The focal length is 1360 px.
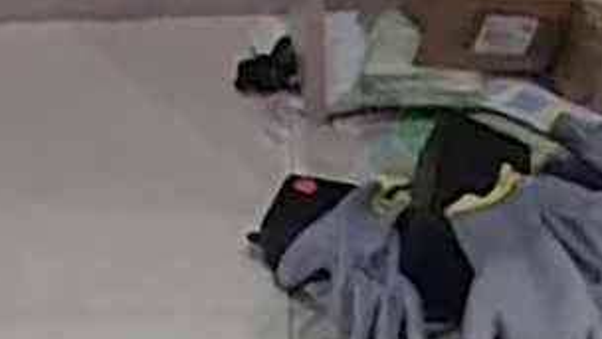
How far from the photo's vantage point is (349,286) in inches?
40.04

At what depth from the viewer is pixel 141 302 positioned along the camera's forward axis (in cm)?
117.7

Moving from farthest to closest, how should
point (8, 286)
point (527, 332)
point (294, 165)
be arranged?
point (294, 165)
point (8, 286)
point (527, 332)

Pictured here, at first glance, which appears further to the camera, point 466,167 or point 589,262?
point 466,167

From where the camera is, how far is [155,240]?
124.6 centimetres

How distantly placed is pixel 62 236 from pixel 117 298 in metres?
0.114

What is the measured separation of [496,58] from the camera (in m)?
1.320

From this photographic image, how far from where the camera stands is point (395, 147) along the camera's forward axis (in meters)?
1.289

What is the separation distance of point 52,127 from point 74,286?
22.1 cm

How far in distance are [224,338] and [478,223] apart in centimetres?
25.3

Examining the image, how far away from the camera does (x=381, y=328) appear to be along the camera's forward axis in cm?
104.5

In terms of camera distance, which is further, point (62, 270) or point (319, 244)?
point (62, 270)

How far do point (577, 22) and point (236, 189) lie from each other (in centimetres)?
35.5

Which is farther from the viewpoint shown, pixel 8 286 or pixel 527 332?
pixel 8 286

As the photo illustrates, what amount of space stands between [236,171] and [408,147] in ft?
0.553

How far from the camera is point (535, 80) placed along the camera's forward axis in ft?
4.370

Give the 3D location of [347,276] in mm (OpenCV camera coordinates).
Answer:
(35, 81, 1026)

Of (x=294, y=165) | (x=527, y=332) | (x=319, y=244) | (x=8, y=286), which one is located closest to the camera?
(x=527, y=332)

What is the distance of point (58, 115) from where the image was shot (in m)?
1.355

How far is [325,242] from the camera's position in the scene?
1.061 metres

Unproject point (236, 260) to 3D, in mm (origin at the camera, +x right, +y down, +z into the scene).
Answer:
(-57, 81, 1209)

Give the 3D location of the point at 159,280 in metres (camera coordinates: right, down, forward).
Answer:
(-0.125, 0.098, 1.195)

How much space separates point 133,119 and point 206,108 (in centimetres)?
8.0
